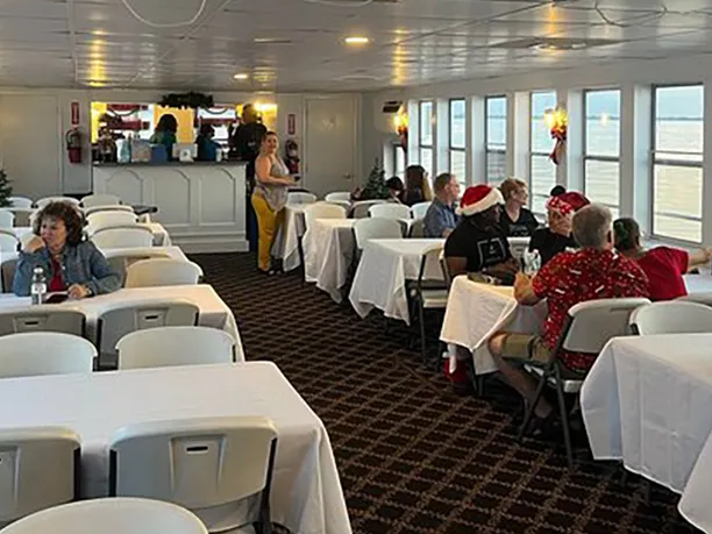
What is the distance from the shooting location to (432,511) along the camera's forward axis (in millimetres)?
4208

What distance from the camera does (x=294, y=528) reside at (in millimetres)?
2941

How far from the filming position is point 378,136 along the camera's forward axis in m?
15.8

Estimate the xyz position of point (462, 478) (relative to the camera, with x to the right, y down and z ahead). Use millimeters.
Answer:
(469, 936, 4623)

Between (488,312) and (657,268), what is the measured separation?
90cm

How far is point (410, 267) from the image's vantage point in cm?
724

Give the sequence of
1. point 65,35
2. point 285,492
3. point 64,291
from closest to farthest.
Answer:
point 285,492 < point 64,291 < point 65,35

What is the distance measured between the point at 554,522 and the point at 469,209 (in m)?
2.60

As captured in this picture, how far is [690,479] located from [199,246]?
10395 millimetres

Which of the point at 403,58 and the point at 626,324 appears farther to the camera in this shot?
the point at 403,58

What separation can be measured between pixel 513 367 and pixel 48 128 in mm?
10623

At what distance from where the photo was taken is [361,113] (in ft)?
52.6

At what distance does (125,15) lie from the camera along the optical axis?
535 centimetres

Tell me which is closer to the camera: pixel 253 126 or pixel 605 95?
pixel 605 95

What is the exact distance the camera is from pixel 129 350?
3.72 meters

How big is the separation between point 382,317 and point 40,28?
377 cm

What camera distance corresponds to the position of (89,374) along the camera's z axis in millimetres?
3477

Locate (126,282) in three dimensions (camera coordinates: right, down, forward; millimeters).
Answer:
(-1282, 84, 5746)

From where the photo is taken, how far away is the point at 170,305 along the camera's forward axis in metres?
4.51

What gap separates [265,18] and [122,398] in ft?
9.75

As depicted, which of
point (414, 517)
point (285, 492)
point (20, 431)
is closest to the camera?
point (20, 431)

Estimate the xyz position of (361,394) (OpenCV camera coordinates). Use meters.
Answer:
(0.03, 0.75, 6.09)

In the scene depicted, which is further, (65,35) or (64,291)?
(65,35)
